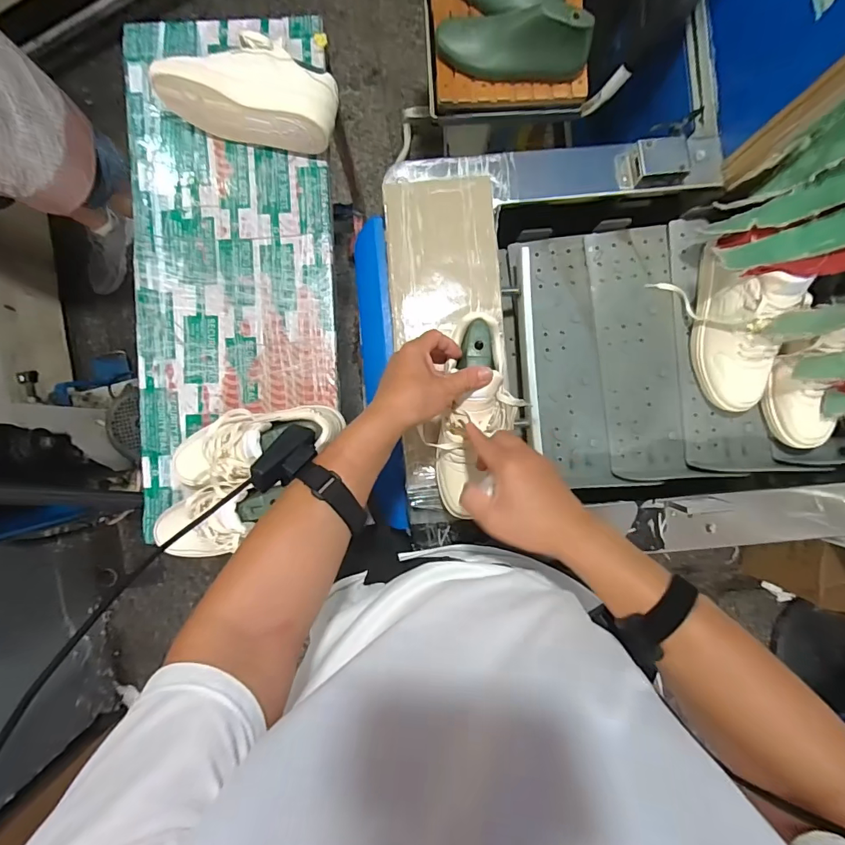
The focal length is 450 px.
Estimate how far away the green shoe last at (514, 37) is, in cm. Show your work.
Opposite edges: (434, 40), (591, 40)
Actual size: about 25.9 cm
Apparent size = 591 - 434 = 157 px
Distance from the camera = focal length * actual size / apparent size = 450 * 25.9 / 157 = 74.2 cm
